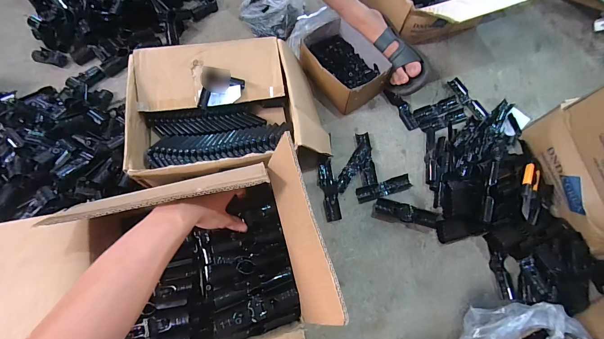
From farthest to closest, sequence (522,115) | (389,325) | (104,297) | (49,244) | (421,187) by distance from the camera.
1. (522,115)
2. (421,187)
3. (389,325)
4. (49,244)
5. (104,297)

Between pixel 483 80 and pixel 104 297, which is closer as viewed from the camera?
pixel 104 297

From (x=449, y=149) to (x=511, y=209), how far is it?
0.173m

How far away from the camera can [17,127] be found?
65.5 centimetres

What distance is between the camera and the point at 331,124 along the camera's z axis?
746mm

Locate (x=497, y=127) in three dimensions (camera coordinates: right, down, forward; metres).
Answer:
(0.482, -0.104, 0.740)

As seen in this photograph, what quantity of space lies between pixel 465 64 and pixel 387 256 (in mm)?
580

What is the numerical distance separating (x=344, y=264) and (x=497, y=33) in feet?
2.587

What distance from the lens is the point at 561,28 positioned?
2.939 ft

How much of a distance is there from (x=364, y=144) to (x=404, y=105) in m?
0.167

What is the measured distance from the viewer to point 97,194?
589 mm

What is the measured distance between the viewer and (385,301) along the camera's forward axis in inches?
23.79

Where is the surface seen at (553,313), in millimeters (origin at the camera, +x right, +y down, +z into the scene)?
(414, 238, 495)

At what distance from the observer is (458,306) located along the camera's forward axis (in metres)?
0.603

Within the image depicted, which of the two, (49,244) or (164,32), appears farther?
(164,32)

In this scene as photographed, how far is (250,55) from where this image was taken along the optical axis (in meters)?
0.662

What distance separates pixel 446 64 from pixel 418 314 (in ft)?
2.105

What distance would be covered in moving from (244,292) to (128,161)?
0.315 m

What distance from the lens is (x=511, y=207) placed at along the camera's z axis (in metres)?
0.611

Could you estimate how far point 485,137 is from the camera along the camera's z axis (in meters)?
0.729

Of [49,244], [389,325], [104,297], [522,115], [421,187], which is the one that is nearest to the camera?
[104,297]

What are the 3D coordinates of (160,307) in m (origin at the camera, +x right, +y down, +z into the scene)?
(-0.234, 0.229, 0.497)

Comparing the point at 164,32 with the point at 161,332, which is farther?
the point at 164,32
